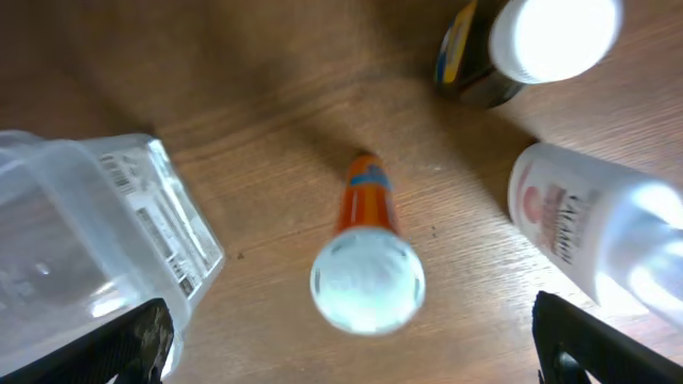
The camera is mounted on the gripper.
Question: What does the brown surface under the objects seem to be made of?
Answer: wood

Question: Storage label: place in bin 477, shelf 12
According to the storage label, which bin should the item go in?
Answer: bin 477

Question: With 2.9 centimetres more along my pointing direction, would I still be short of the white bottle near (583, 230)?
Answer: Yes.

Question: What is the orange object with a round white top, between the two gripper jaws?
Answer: a small bottle

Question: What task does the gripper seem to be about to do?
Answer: picking up a bottle

